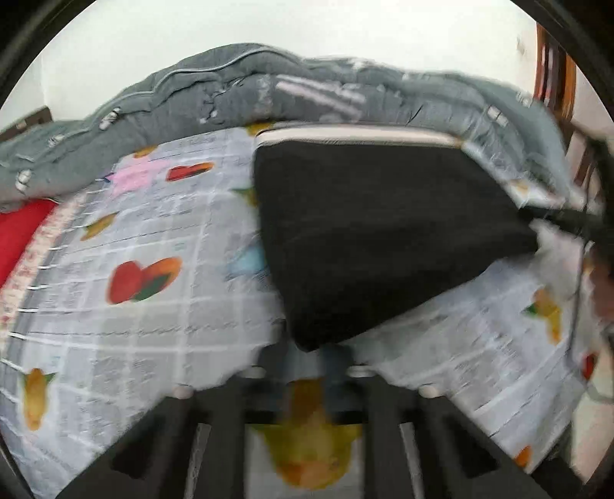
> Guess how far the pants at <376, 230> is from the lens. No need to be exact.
around 149 mm
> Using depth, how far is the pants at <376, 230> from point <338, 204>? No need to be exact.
around 37 mm
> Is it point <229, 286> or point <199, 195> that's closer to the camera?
point <229, 286>
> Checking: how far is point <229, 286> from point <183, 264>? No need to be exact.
around 52 mm
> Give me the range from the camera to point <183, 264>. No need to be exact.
around 181 mm
